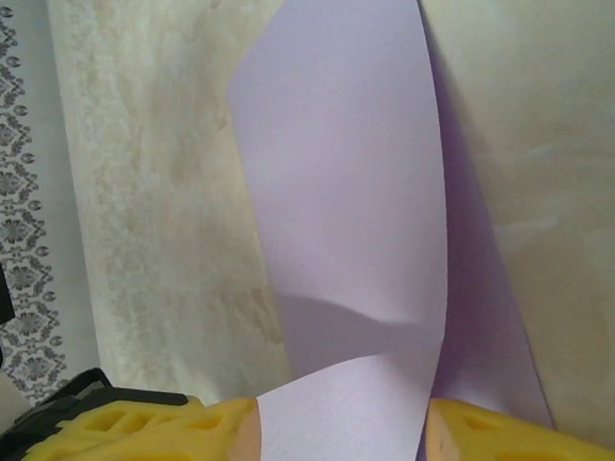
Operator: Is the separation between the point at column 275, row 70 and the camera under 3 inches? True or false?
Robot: false
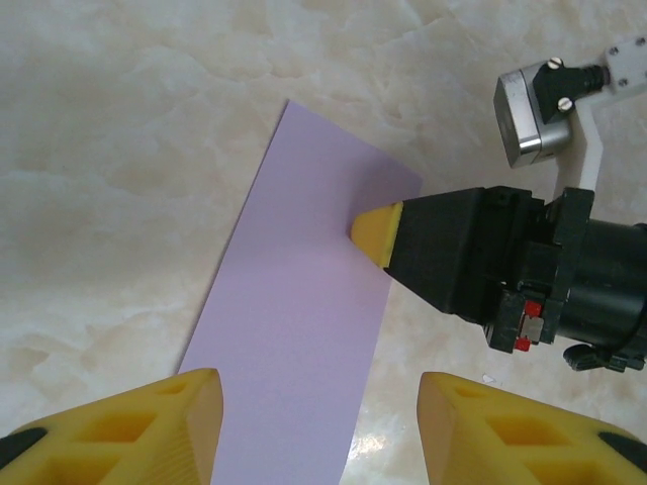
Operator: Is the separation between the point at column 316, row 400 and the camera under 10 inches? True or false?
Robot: true
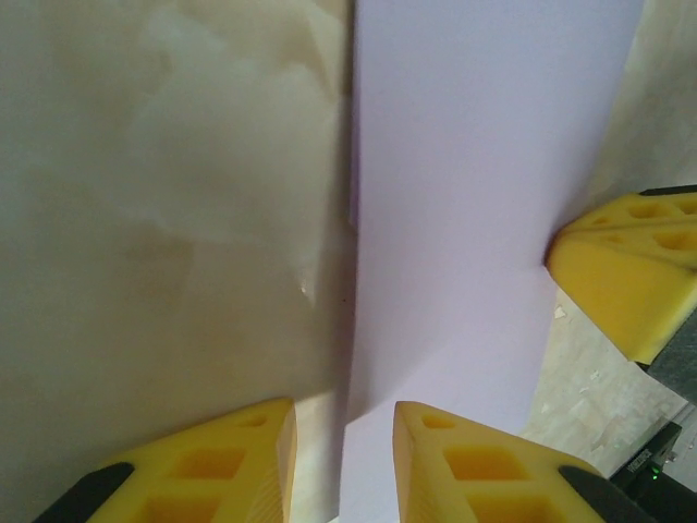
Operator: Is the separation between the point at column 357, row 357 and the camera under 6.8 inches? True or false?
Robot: true
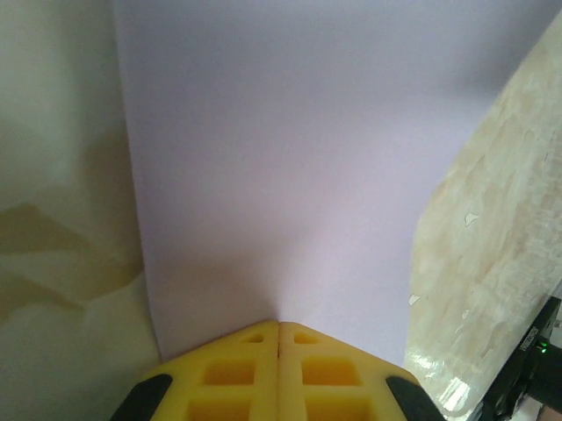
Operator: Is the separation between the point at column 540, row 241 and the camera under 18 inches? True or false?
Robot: true
